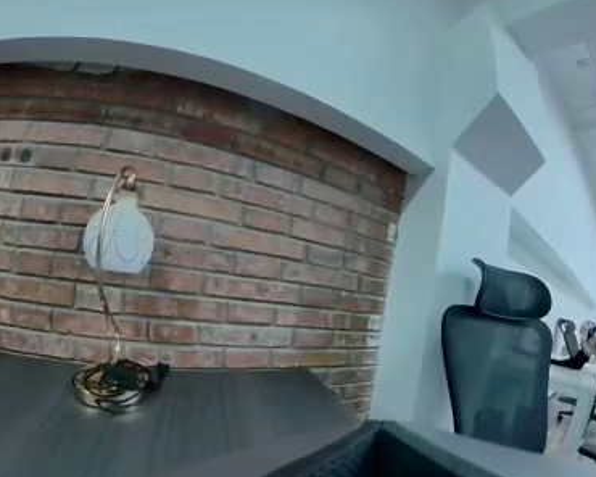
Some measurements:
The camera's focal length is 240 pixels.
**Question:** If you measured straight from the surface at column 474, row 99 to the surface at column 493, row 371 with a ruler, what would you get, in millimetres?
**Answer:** 804

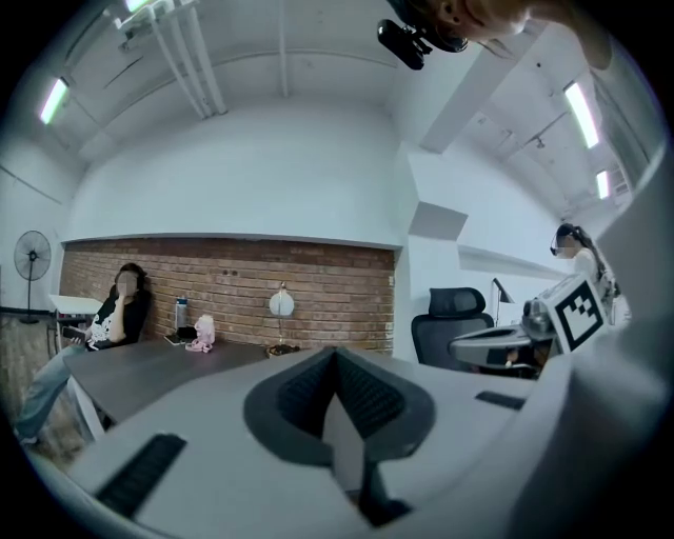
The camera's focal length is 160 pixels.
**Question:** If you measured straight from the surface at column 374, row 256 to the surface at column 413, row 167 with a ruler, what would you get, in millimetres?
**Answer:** 628

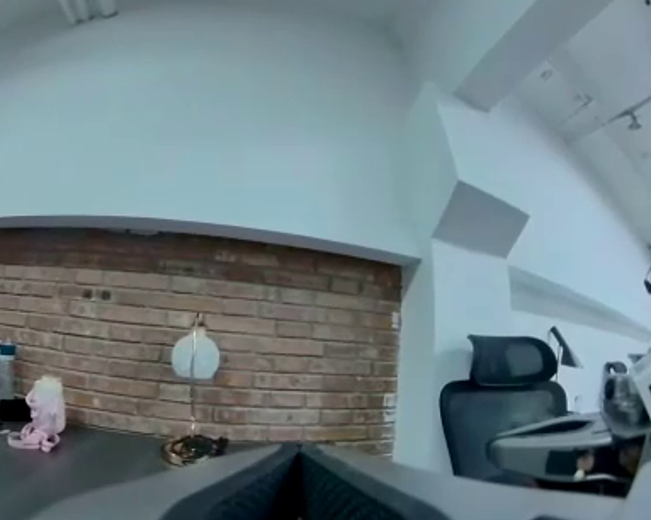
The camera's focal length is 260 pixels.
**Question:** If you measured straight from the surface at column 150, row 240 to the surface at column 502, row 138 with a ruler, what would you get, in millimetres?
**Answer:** 1455

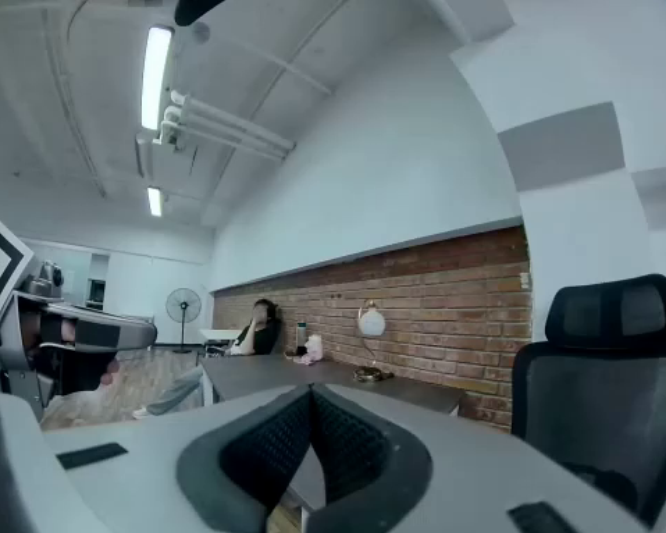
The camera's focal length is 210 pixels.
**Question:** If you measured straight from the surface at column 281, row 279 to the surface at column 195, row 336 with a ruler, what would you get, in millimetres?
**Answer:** 3554

